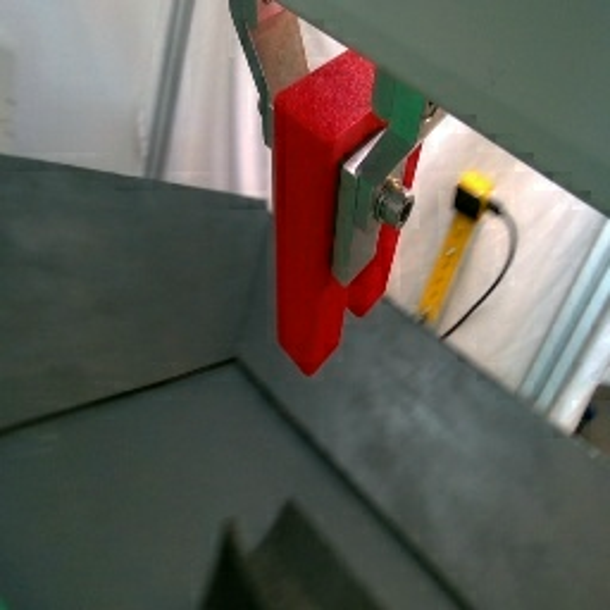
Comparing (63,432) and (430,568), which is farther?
(430,568)

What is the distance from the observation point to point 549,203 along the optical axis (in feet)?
1.764

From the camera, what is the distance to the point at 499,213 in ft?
1.714

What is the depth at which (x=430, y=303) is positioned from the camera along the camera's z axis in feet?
1.963

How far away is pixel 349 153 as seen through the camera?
0.120 m

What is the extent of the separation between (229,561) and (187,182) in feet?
2.693

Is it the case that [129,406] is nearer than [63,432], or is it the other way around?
[63,432]

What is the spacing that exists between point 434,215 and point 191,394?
44.0 cm

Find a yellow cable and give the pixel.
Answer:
[465,227]

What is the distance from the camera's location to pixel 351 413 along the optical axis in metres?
0.511

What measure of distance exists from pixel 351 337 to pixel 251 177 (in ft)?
1.482

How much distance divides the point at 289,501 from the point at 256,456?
9.3 centimetres

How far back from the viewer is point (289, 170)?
0.434 feet

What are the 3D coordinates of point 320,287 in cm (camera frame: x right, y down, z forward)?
(0.9, -0.6, 15.1)

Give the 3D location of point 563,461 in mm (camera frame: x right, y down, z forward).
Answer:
(321, 139, 445)

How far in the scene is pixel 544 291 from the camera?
1.780 ft

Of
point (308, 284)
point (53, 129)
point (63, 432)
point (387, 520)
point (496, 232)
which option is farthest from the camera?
point (53, 129)

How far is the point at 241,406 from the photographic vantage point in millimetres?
517
